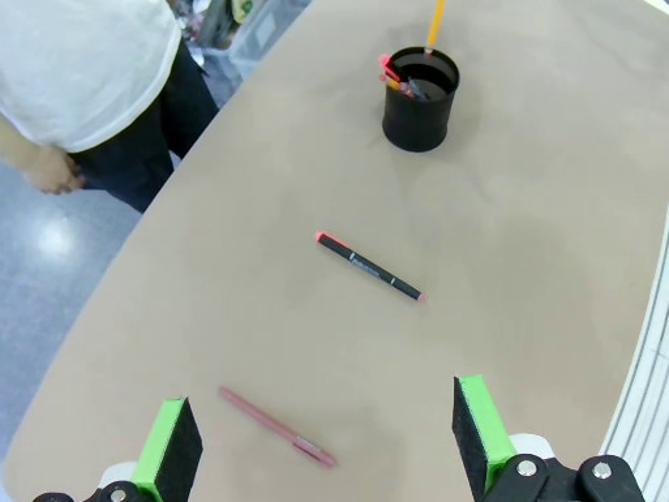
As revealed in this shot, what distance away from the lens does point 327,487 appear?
0.438 m

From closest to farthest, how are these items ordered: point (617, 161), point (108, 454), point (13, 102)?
point (108, 454), point (617, 161), point (13, 102)

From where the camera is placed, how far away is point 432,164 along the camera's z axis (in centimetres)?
56.3

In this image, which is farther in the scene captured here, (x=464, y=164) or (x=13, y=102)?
(x=13, y=102)

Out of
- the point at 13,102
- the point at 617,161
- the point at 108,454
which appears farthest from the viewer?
the point at 13,102

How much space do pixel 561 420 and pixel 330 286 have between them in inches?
11.59

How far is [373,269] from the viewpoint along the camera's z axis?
0.511m

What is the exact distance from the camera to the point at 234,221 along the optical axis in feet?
1.810

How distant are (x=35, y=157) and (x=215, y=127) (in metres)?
0.368

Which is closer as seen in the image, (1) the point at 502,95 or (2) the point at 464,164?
(2) the point at 464,164

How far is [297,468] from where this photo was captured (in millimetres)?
446

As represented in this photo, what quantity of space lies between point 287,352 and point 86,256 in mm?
1432

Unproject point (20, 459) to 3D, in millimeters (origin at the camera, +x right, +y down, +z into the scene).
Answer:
(-389, 257, 454)

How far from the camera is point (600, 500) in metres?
0.080

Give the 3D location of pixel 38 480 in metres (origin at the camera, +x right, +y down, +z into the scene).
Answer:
(-0.357, 0.276, 0.444)

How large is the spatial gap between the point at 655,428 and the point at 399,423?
0.424 m

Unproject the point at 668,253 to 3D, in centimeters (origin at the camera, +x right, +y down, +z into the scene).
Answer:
(54.9, 0.0, 64.3)

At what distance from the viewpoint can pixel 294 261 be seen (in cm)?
52.9

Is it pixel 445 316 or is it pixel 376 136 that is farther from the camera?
pixel 376 136

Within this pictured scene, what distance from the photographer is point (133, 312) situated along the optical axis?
20.35 inches

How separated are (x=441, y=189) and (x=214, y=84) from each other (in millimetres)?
1535

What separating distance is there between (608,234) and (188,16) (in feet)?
5.684

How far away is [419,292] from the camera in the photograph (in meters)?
0.499
